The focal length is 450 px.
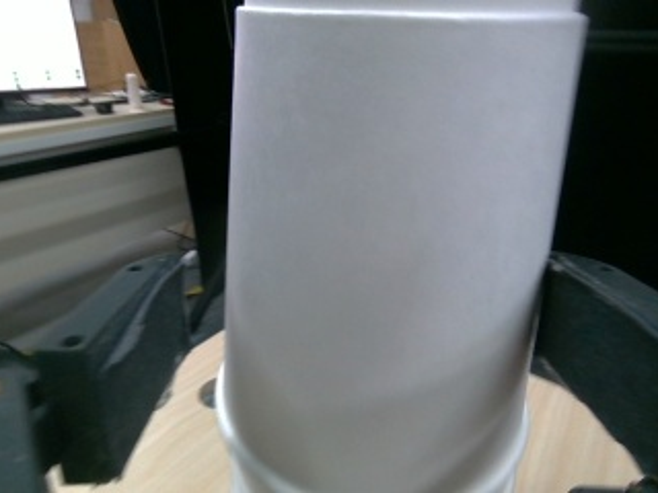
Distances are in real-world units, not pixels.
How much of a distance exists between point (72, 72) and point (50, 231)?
59.0cm

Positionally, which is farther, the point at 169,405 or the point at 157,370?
the point at 169,405

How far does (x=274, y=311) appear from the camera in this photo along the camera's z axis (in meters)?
0.075

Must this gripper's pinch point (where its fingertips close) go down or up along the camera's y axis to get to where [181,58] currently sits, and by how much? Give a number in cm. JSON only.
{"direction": "up", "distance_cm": 54.5}

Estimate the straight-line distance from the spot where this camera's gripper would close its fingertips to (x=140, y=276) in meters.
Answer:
0.052

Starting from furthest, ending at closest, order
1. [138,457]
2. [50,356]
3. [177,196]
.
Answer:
[177,196]
[138,457]
[50,356]

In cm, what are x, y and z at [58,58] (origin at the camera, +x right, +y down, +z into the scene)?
(-95.9, -66.7, 153.3)

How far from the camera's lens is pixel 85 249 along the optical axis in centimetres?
161.1

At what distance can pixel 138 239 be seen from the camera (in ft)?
5.888

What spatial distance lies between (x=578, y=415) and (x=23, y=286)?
5.334 ft

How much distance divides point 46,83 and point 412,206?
187.3 centimetres

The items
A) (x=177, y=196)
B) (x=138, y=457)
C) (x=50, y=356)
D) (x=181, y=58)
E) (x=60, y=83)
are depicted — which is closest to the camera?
(x=50, y=356)

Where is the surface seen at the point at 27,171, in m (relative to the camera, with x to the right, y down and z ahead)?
(-0.710, -0.177, 1.018)

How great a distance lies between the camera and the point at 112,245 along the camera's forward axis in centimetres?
169.9

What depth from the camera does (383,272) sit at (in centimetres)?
6.7

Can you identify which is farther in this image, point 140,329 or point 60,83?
point 60,83

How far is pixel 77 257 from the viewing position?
159.0cm

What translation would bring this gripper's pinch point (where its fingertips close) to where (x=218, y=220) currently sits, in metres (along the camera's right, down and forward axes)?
(-0.386, -0.095, 1.407)

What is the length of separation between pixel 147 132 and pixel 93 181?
1.274ft

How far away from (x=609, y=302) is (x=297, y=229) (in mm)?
53

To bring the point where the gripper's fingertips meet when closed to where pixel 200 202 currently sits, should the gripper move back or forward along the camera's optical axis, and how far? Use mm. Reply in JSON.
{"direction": "forward", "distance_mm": 1340}

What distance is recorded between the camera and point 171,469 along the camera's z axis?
1.348 ft

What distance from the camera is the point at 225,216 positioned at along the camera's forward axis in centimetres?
152.9

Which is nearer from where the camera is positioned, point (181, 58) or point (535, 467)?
point (535, 467)

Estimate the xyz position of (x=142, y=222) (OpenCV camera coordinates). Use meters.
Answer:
(-0.761, -0.097, 1.792)

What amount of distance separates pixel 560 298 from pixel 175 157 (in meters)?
1.919

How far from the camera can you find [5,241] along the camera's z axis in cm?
136.9
